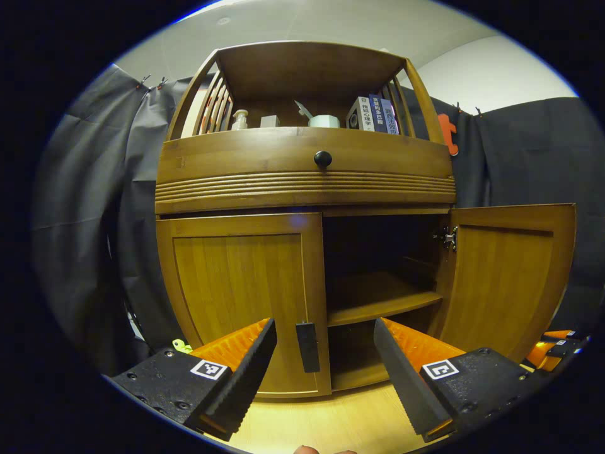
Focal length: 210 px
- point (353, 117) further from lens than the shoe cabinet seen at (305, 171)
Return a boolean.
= True
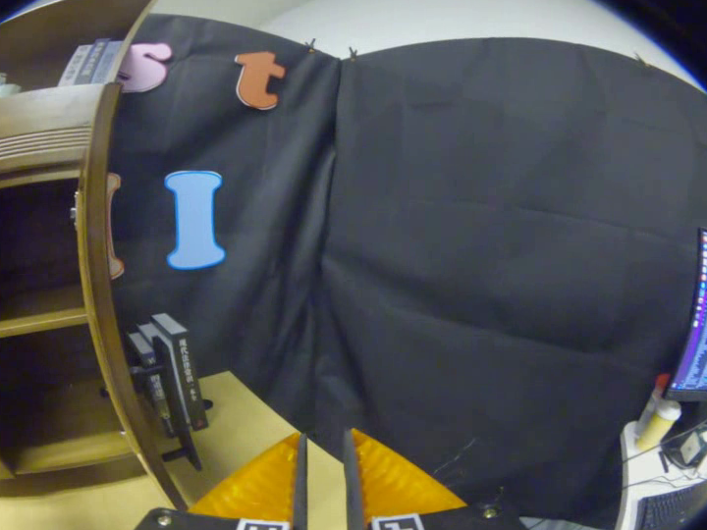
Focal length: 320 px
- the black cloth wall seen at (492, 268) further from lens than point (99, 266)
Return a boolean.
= True
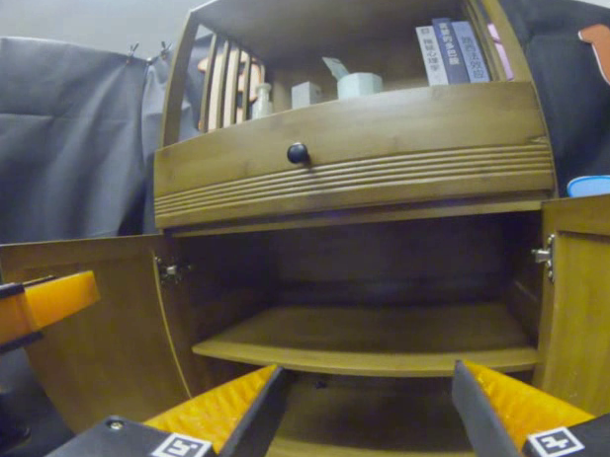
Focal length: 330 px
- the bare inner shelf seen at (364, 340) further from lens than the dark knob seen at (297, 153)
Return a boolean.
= True
